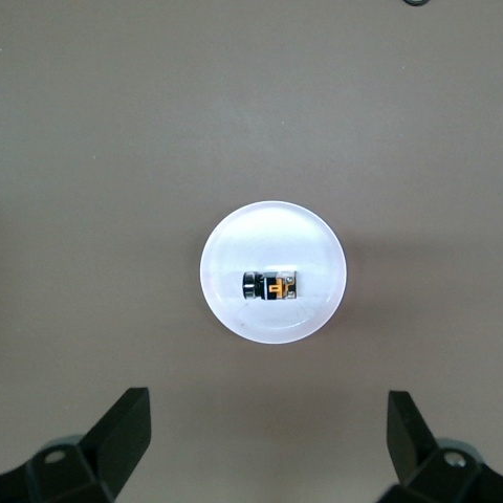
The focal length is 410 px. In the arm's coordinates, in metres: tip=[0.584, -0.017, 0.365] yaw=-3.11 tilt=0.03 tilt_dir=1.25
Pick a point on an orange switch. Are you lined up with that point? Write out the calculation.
Orange switch: at (270, 283)
Where the gripper would land: (290, 259)
Error right in the image ~ -0.024 m
Error up in the image ~ -0.023 m
Image right, in the arm's axes = (cos(yaw), sin(yaw)) = (cos(-3.11), sin(-3.11)) = (-1.000, -0.032)
Image up, in the arm's axes = (-sin(yaw), cos(yaw)) = (0.032, -1.000)
Move = error right * image right + error up * image up = -0.024 * (-1.000, -0.032) + (-0.023) * (0.032, -1.000) = (0.023, 0.024) m
Goal = tip + move = (0.584, -0.017) + (0.023, 0.024) = (0.607, 0.007) m
Length of the move = sqrt(0.023**2 + 0.024**2) = 0.033 m
Lined up (within 0.02 m)? 0.033 >= 0.02, so no
